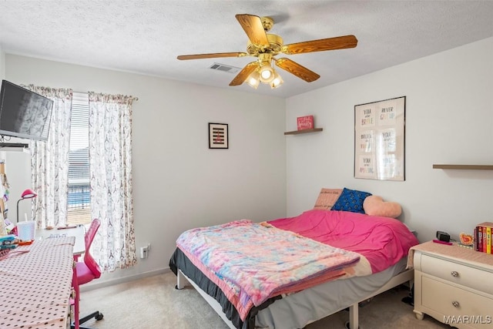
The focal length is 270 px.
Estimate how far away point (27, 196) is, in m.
2.332
